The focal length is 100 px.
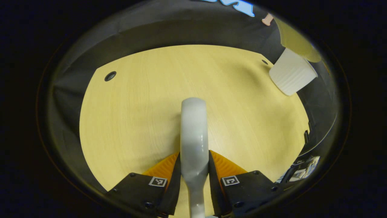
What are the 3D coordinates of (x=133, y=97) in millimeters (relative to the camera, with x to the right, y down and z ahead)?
(-156, -39, 214)

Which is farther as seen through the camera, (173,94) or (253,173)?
(173,94)

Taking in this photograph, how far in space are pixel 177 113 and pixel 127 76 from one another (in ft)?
0.739

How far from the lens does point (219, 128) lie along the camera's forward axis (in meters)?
0.209

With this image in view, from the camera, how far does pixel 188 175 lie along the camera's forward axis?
0.105m

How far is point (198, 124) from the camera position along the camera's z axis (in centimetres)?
13.3

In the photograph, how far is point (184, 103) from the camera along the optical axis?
151 millimetres

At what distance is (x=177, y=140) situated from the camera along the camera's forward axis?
186 mm

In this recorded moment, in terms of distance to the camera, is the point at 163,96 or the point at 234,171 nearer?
the point at 234,171

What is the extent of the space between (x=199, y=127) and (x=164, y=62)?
0.941 ft

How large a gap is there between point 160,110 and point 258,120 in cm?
27.0

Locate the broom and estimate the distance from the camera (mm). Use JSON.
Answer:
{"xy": [194, 133], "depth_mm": 127}

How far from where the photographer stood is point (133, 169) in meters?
0.142

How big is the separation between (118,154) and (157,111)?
0.510 ft

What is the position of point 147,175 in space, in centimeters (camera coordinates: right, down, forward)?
(-5.0, 8.0, 7.5)

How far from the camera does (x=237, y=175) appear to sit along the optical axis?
68 millimetres

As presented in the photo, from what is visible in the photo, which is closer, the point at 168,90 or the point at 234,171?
the point at 234,171

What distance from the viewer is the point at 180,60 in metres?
0.298
